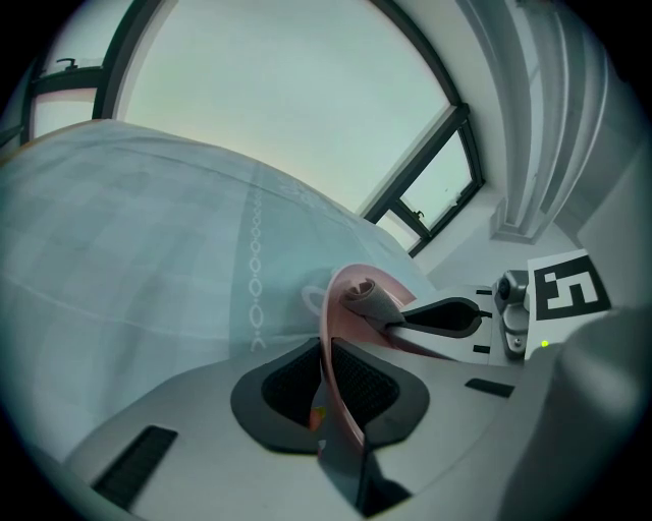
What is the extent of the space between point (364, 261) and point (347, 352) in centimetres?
24.8

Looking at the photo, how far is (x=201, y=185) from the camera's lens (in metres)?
0.174

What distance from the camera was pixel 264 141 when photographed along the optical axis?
1.939 feet

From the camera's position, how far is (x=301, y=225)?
0.862 ft

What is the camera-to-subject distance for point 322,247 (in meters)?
0.252

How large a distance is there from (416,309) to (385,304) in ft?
0.126

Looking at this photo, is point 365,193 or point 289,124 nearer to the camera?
point 289,124

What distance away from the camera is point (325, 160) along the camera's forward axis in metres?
0.744

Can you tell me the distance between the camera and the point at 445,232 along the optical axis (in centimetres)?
132.1

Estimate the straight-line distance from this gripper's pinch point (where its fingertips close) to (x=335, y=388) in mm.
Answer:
42

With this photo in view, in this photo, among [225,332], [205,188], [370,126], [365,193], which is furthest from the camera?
[365,193]

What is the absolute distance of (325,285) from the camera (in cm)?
19.1

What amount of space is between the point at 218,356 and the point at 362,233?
443mm

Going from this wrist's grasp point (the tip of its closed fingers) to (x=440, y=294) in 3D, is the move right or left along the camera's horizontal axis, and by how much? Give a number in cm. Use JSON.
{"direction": "right", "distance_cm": 12.5}

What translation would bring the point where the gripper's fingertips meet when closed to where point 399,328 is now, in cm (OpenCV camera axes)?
(6.9, 1.5, 3.2)

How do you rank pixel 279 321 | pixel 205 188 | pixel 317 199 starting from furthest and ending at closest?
pixel 317 199
pixel 205 188
pixel 279 321

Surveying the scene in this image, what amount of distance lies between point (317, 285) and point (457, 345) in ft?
0.508

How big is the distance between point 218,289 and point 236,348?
0.049m

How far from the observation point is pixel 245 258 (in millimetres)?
144

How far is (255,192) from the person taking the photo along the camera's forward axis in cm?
24.9

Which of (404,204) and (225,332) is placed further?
(404,204)

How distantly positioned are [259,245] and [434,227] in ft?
5.677

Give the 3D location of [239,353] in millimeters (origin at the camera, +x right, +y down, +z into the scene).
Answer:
(-57, 62, 87)

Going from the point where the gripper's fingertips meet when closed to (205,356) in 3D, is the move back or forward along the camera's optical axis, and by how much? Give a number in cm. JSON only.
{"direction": "back", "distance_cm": 3.8}

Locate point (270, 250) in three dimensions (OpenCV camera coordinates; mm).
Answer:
(-64, -13, 175)

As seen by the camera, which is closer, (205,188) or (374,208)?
(205,188)

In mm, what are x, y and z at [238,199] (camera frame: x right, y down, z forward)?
(-130, -93, 205)
